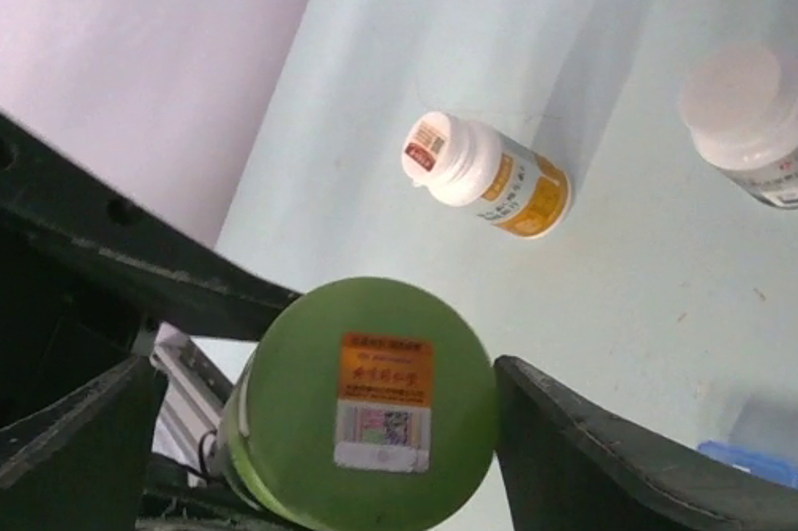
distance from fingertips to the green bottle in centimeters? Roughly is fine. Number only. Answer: 3
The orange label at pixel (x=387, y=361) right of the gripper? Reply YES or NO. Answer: YES
